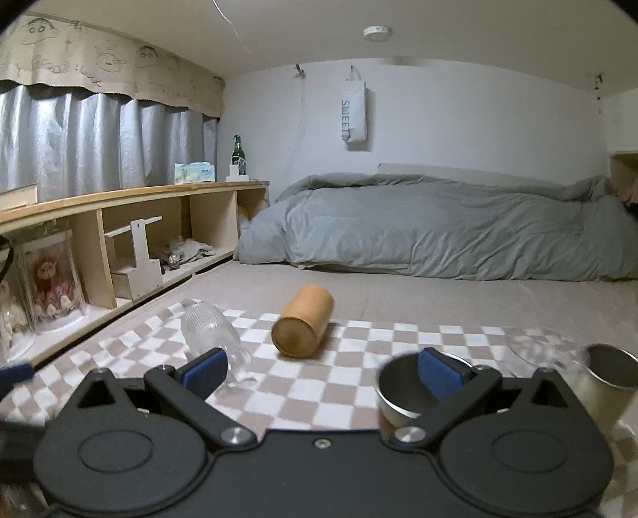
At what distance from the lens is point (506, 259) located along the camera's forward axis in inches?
38.69

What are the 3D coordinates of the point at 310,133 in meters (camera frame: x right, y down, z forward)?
(-0.076, -0.730, 1.391)

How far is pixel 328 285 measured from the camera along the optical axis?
0.97 metres

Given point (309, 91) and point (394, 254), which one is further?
point (309, 91)

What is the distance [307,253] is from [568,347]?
2.935 feet

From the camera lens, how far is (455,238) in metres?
1.03

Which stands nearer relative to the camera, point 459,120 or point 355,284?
point 355,284

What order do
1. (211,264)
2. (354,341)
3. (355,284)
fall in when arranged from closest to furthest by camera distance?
1. (354,341)
2. (355,284)
3. (211,264)

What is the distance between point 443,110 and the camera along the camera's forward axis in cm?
121.8

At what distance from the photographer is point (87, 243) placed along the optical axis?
568 mm

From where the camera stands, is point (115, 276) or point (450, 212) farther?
point (450, 212)

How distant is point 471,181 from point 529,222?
0.38 m

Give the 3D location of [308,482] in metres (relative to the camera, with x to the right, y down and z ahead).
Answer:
(-0.003, 0.037, 0.044)

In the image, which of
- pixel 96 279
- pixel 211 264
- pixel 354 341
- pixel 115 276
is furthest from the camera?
pixel 211 264

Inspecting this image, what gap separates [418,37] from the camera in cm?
94.0

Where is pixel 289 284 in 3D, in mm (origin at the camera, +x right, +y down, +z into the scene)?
(-119, 24, 961)

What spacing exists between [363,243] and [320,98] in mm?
843

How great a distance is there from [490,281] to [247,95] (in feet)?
4.99

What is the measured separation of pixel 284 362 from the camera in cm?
41.6

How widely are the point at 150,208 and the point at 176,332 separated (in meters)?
0.74

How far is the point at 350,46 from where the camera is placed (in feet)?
3.56

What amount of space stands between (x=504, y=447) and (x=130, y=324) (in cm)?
70.5

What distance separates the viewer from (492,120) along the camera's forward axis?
1.17 meters
